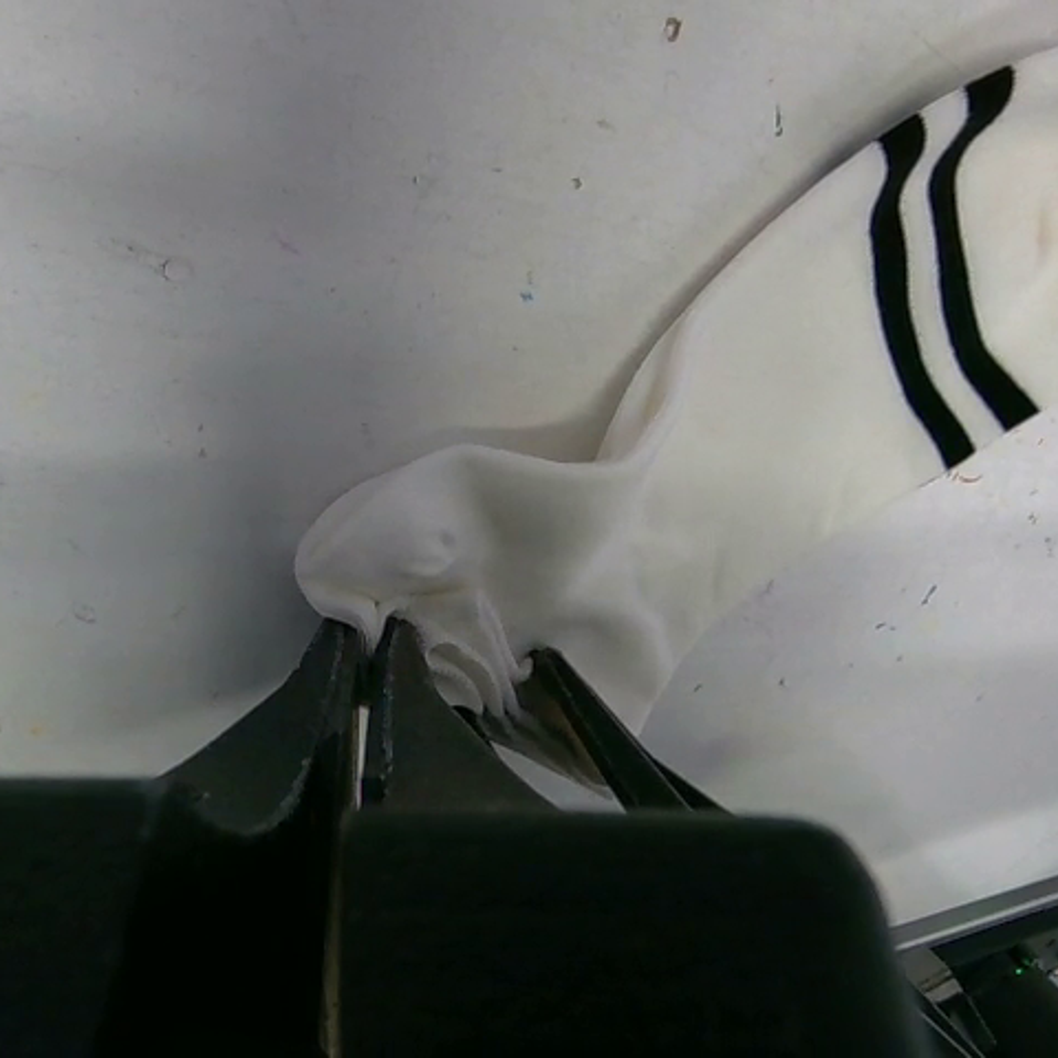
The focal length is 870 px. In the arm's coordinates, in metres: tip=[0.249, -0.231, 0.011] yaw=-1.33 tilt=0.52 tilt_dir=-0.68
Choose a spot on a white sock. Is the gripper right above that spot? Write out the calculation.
White sock: pixel (929, 298)
Spot straight below the gripper: (361, 616)
Offset right in the image ≈ 0.109 m
Offset up in the image ≈ 0.047 m
Image right, in the arm's axes = (cos(yaw), sin(yaw)) = (cos(-1.33), sin(-1.33)) = (0.238, -0.971)
Image up, in the arm's axes = (-sin(yaw), cos(yaw)) = (0.971, 0.238)
Move = offset right × image right + offset up × image up = 0.109 × (0.238, -0.971) + 0.047 × (0.971, 0.238) = (0.072, -0.095) m
Target = tip + move = (0.249, -0.231) + (0.072, -0.095) = (0.321, -0.326) m
Distance to move = √(0.072² + (-0.095)²) = 0.119 m
Lined up (within 0.02 m)? 0.119 ≥ 0.02, so no
